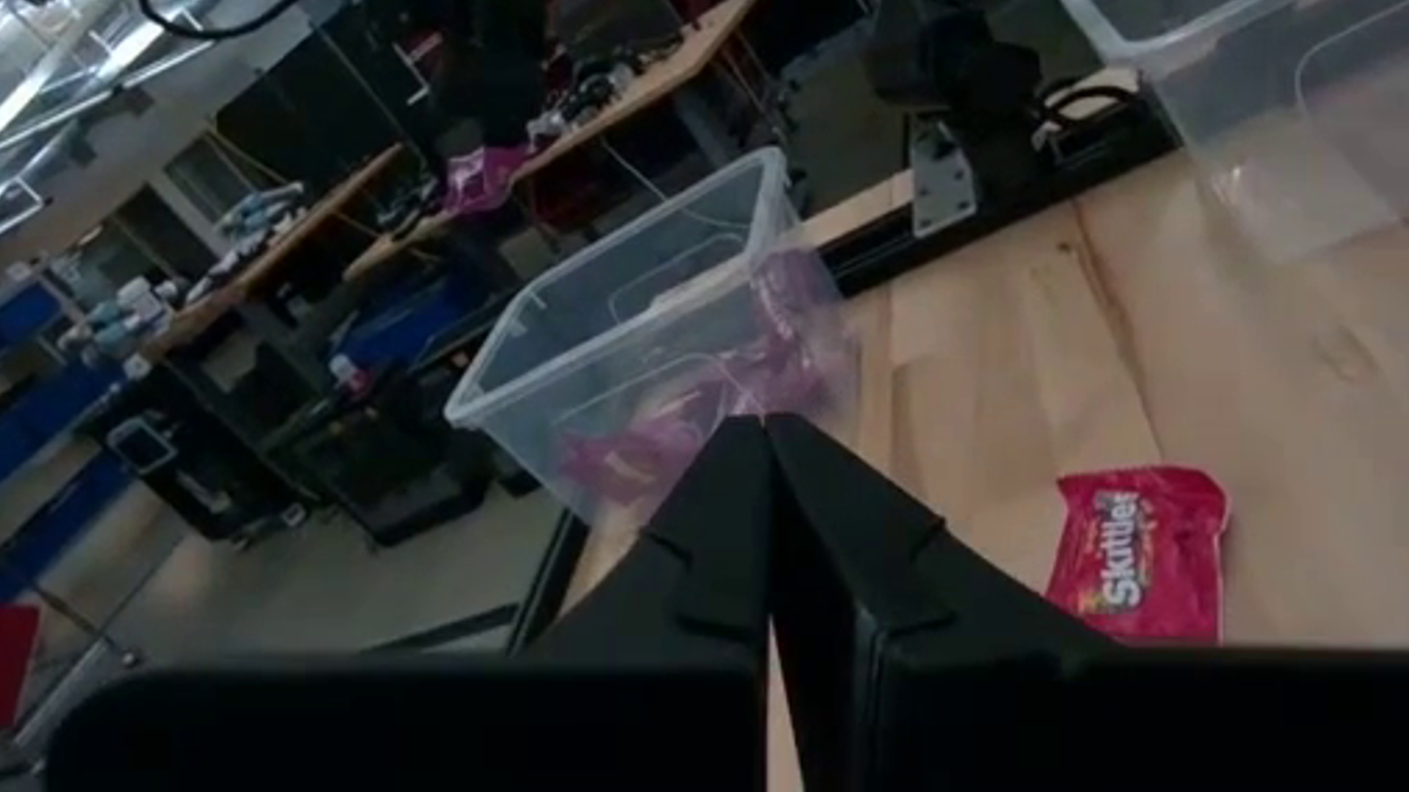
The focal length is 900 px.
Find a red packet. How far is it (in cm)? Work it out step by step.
Pixel: (1140, 557)
Endpoints: (1059, 548), (1217, 558)
Size in the image = √((1217 - 1059)² + (558 - 548)²) = 158 px
Actual size ≈ 6.2 cm
Distance = focal length · actual size / size in the image = 900 · 6.2 / 158 = 35.3 cm
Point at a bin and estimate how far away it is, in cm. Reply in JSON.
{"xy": [676, 332], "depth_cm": 53.3}
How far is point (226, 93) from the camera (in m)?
4.72
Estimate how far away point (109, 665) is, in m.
3.69
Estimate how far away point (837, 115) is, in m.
3.58
